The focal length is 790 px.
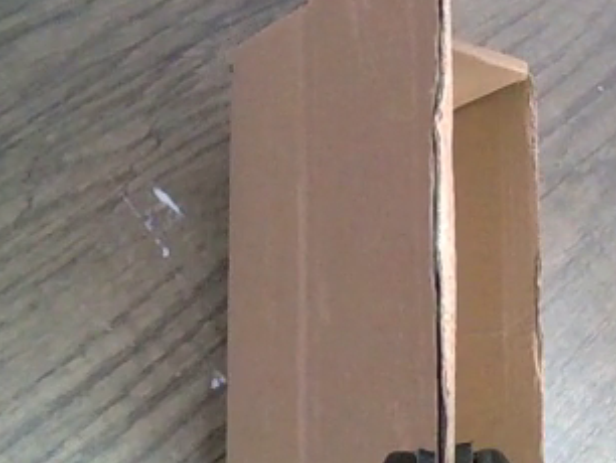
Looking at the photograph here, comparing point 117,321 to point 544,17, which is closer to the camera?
point 117,321

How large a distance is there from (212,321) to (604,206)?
182 millimetres

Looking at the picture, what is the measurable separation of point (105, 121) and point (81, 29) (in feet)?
0.107

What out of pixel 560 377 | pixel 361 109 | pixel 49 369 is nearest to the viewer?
pixel 361 109

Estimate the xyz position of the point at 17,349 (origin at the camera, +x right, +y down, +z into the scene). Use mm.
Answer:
(-88, 36, 262)

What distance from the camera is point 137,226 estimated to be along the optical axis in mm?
278

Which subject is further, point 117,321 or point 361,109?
point 117,321

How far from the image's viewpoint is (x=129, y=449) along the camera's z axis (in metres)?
0.268

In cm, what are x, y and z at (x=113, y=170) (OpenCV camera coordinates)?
(-6.4, -2.1, 27.8)

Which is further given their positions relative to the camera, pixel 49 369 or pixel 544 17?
pixel 544 17

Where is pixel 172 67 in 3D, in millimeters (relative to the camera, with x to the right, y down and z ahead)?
(-47, -58, 288)

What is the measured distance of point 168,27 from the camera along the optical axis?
0.290 meters

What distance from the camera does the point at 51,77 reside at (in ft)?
0.904

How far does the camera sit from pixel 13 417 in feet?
0.850

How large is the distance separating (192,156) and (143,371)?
0.246 feet

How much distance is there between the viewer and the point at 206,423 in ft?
0.908

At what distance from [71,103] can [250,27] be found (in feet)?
0.229

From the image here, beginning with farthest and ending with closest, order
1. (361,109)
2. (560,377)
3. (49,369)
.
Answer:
1. (560,377)
2. (49,369)
3. (361,109)

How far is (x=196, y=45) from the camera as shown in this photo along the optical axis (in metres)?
0.292

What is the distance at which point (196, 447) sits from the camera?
27.5cm

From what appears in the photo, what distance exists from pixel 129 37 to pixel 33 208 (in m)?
0.067

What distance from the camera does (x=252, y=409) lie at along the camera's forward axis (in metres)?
0.237

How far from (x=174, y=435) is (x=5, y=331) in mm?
62
